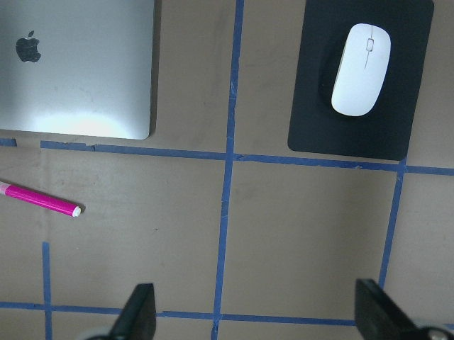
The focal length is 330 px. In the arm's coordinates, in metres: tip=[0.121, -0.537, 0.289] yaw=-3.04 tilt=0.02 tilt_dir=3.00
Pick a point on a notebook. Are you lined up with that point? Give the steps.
Notebook: at (76, 57)
Going straight down, the gripper lands at: (232, 187)
Gap right in the image ~ -0.191 m
Gap up in the image ~ 0.174 m
Image right, in the arm's axes = (cos(yaw), sin(yaw)) = (cos(-3.04), sin(-3.04)) = (-0.995, -0.101)
Image up, in the arm's axes = (-sin(yaw), cos(yaw)) = (0.101, -0.995)
Move = gap right * image right + gap up * image up = -0.191 * (-0.995, -0.101) + 0.174 * (0.101, -0.995) = (0.208, -0.154) m
Goal = tip + move = (0.121, -0.537) + (0.208, -0.154) = (0.329, -0.691) m
Distance to move = sqrt(0.208**2 + (-0.154)**2) = 0.259 m
Lined up (within 0.02 m)? 0.259 >= 0.02, so no
